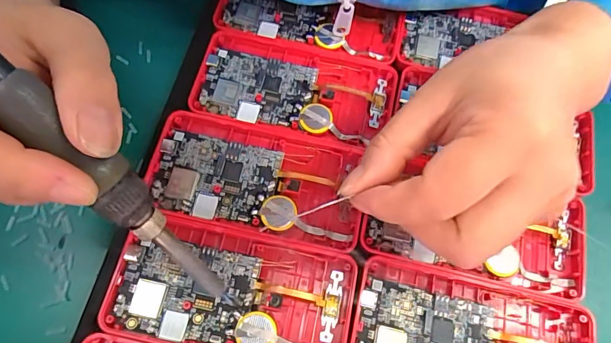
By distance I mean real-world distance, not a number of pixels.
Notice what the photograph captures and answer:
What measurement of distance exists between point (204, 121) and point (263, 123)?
0.035 metres

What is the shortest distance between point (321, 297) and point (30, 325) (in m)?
0.152

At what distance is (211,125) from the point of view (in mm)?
249

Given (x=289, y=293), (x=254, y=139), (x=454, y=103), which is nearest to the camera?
(x=454, y=103)

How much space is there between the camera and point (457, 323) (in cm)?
21.5

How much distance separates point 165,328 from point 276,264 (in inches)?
2.47

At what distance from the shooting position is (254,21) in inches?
11.02

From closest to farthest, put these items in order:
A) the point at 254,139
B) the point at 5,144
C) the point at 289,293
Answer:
the point at 5,144
the point at 289,293
the point at 254,139

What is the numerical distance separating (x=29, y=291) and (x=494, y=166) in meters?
0.239

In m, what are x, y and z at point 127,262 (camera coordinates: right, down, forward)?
(-0.092, 0.047, 0.216)

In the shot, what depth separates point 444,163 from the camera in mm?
148

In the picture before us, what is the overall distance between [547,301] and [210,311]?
178 mm

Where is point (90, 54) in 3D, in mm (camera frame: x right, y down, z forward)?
(-75, -41, 146)

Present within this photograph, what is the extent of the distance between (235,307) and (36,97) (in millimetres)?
131

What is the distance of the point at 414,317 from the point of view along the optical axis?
0.215 m

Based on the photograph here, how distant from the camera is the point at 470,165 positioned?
145mm

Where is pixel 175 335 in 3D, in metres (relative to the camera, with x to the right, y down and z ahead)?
(-0.064, 0.081, 0.207)

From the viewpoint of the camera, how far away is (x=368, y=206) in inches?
6.69

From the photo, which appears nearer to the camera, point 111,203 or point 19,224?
point 111,203

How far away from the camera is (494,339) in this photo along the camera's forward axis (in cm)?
21.5

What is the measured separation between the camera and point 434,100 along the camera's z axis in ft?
0.572

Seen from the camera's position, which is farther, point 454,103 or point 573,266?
point 573,266
